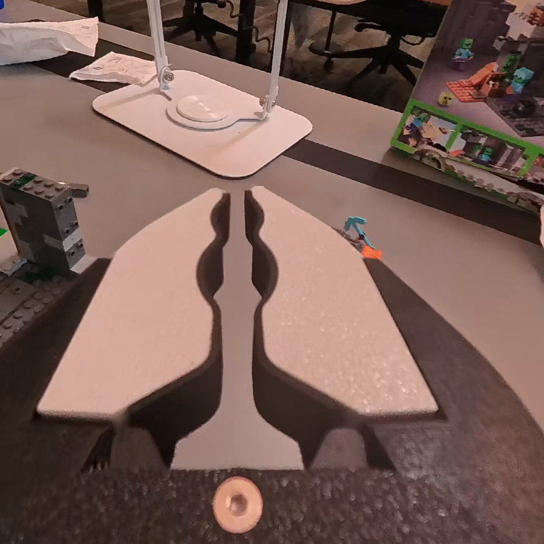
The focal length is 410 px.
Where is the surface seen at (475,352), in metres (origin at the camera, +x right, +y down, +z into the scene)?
(0.036, 0.013, 0.079)

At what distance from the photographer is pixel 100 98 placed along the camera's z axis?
442 millimetres

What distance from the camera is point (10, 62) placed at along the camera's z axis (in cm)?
47.4

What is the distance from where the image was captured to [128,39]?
1.922 ft

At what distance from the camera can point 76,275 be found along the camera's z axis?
10.43 inches

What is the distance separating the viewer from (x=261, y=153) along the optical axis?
412 millimetres

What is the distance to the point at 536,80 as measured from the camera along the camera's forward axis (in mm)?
355

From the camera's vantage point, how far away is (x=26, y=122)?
1.297ft

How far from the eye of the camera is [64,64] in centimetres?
49.5

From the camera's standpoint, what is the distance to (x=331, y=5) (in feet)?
4.741

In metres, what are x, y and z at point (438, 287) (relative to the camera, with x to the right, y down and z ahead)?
(0.125, 0.007, 0.329)

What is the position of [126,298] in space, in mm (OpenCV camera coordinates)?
(-31, 5, 84)
